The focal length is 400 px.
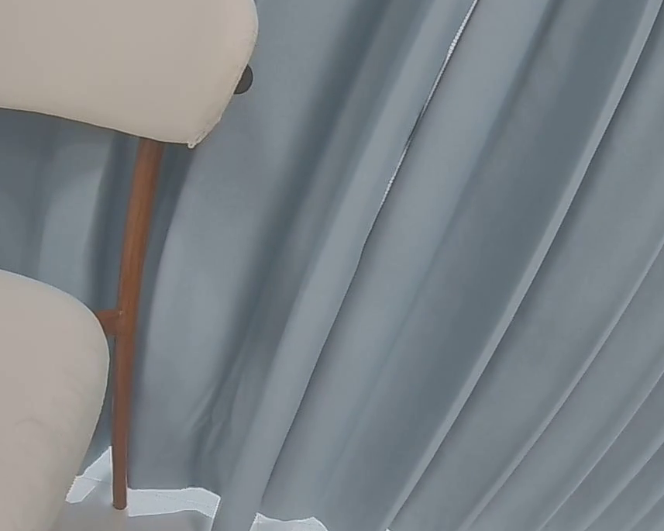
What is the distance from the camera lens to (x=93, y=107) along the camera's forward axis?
35.4cm

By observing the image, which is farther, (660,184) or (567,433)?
(567,433)

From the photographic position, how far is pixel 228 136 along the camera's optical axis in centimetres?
45.8

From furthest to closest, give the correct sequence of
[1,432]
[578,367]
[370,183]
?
[578,367]
[370,183]
[1,432]

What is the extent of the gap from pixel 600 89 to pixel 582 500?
2.763 feet

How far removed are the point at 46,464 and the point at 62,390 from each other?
2.78 inches

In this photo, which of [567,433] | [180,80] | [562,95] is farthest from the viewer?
[567,433]

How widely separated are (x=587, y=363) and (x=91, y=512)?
879mm

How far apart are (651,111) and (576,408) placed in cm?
52.9

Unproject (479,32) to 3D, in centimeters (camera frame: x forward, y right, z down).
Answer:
(44.4, 16.4, -28.1)

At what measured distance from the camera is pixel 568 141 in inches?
18.88

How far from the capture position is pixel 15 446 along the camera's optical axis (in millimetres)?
188

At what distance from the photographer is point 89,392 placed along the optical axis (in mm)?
275

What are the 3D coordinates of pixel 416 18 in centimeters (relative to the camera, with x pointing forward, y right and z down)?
(41.9, 8.7, -27.4)

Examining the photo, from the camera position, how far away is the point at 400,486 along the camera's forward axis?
0.565m

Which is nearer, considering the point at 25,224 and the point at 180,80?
the point at 180,80

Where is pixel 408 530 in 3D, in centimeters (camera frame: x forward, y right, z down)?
(68.5, 15.8, 52.9)

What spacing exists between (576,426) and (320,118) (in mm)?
690

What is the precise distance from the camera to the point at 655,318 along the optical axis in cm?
58.9

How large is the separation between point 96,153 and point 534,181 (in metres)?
0.541

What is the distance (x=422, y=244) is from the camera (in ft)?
1.743

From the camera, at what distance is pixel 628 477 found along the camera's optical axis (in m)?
0.682

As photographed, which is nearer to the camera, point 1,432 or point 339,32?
point 1,432
